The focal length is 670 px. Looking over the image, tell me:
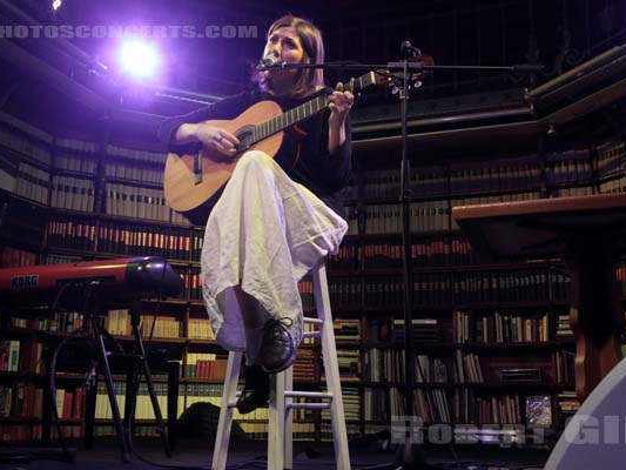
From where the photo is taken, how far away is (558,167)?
4.90 metres

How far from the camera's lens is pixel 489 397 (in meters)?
4.75

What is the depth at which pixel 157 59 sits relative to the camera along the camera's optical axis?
5192 millimetres

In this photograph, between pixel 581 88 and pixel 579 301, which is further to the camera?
pixel 581 88

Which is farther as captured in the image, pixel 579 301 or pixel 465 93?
pixel 465 93

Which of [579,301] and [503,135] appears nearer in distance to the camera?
[579,301]

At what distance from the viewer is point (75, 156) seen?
17.0ft

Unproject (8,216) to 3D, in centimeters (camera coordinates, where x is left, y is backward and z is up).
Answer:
(207, -452, 12)

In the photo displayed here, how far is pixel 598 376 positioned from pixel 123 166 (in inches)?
174

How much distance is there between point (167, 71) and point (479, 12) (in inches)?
101

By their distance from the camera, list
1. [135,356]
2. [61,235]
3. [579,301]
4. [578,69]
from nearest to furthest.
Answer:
[579,301] < [135,356] < [578,69] < [61,235]

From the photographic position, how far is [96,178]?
5191mm

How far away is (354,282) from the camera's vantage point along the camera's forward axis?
16.9 ft

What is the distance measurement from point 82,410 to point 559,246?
390 cm

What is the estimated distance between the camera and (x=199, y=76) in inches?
223

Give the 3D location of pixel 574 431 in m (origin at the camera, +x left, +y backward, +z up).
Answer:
(-0.14, -0.35, -0.10)

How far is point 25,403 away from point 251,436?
1.60 meters

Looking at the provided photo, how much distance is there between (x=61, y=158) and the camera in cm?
511

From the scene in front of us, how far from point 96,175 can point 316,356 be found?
7.24ft

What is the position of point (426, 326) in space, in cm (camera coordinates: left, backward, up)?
(-83, -489, -66)

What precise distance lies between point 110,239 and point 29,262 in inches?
24.0

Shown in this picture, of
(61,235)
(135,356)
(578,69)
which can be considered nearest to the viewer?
(135,356)

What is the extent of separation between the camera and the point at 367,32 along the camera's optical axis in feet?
18.4
